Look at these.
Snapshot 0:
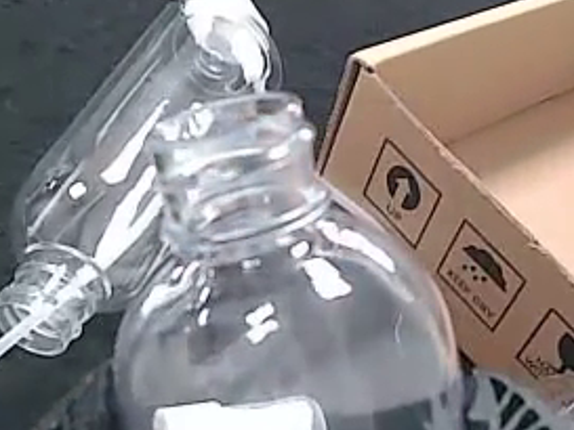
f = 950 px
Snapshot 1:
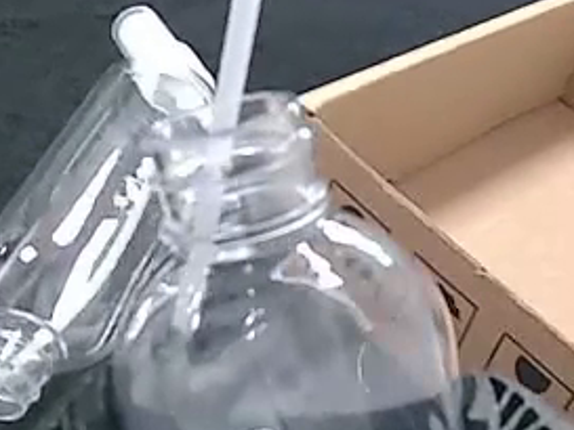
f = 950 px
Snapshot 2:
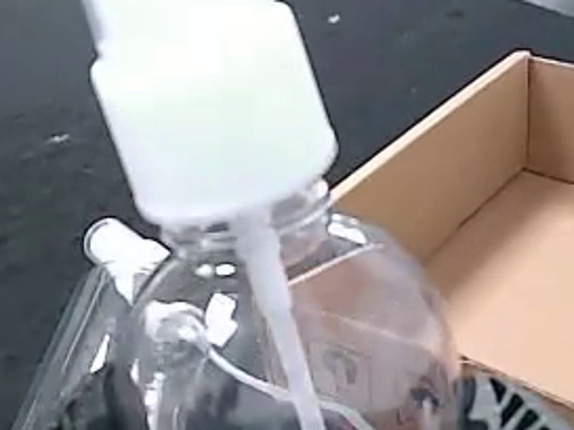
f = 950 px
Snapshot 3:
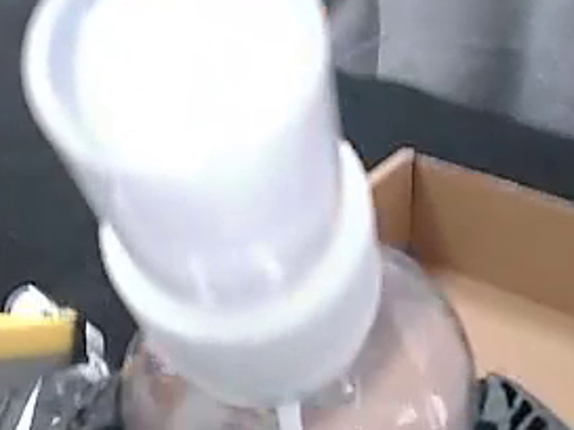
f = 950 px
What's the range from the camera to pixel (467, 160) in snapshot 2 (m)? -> 0.349 m
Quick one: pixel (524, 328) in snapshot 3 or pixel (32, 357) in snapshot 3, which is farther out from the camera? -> Pixel (524, 328) in snapshot 3
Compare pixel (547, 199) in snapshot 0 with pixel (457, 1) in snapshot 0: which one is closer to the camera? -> Pixel (547, 199) in snapshot 0
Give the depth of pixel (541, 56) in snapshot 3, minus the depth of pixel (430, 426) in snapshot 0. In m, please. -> 0.580 m
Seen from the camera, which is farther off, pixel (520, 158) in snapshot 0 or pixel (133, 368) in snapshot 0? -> Pixel (520, 158) in snapshot 0
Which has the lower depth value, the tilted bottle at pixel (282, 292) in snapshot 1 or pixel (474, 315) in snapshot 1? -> The tilted bottle at pixel (282, 292) in snapshot 1
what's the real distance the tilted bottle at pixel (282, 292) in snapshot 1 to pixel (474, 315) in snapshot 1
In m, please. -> 0.147 m
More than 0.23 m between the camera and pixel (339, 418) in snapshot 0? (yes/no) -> No
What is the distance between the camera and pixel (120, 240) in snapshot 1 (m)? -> 0.250 m
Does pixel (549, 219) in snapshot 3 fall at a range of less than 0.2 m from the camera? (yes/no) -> No
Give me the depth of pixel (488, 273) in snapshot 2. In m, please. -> 0.336 m
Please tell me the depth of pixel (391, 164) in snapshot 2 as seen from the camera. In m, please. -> 0.310 m
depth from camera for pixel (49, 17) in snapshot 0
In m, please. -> 0.324 m
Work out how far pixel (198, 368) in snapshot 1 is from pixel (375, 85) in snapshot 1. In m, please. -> 0.186 m
